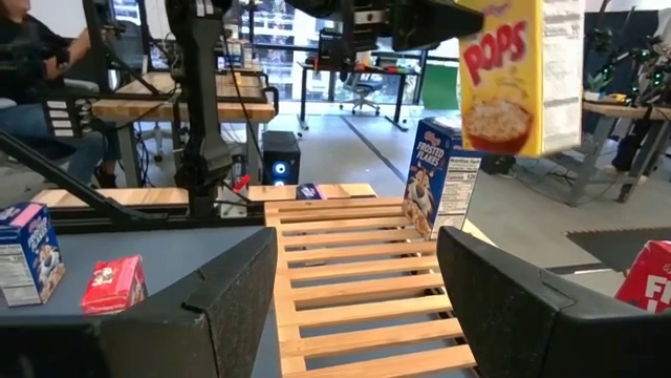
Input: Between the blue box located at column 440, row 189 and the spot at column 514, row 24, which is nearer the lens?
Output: spot at column 514, row 24
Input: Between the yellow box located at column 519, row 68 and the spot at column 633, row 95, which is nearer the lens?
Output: yellow box located at column 519, row 68
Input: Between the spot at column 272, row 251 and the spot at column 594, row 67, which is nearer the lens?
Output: spot at column 272, row 251
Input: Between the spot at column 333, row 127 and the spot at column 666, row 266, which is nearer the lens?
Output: spot at column 666, row 266
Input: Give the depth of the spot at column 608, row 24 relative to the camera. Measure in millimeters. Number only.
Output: 3183
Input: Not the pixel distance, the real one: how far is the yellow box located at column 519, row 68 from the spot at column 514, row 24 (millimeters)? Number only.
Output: 28
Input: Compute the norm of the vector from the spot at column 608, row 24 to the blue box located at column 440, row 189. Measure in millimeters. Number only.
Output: 4057
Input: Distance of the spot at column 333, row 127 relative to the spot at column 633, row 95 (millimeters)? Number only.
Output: 2885
